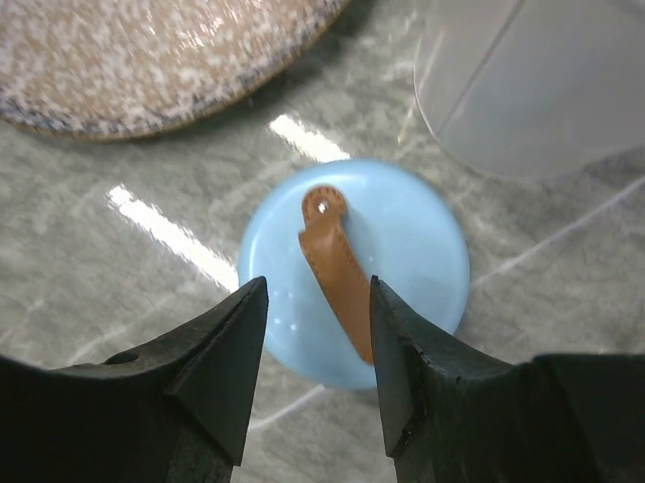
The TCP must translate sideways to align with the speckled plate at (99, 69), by 11.4 centimetres left.
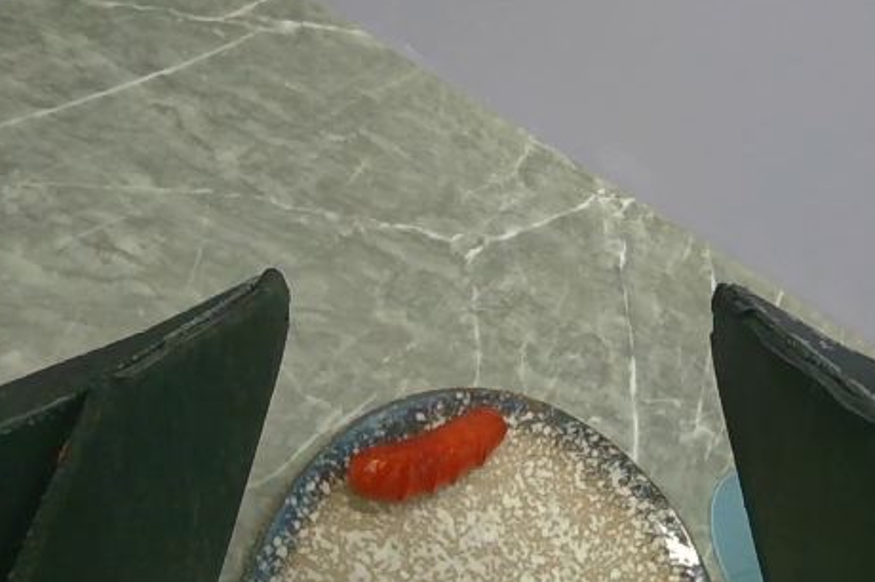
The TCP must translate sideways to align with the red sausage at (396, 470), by 5.6 centimetres left.
